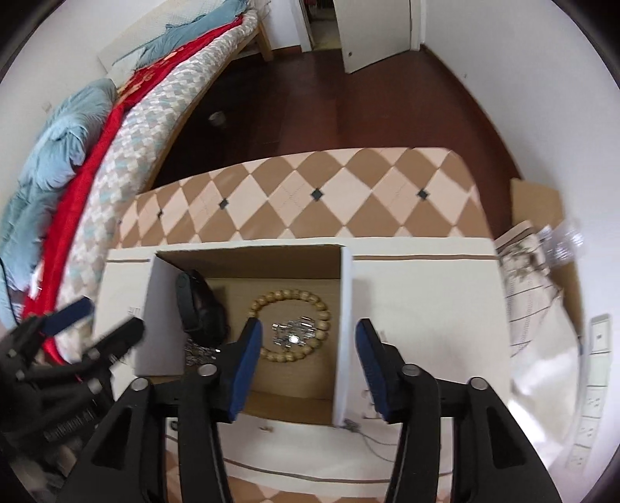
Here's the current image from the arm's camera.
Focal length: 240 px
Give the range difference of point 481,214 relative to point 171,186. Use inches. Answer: -4.2 inches
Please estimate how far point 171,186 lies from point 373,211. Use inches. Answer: 12.1 inches
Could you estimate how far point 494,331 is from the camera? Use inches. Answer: 6.9 inches
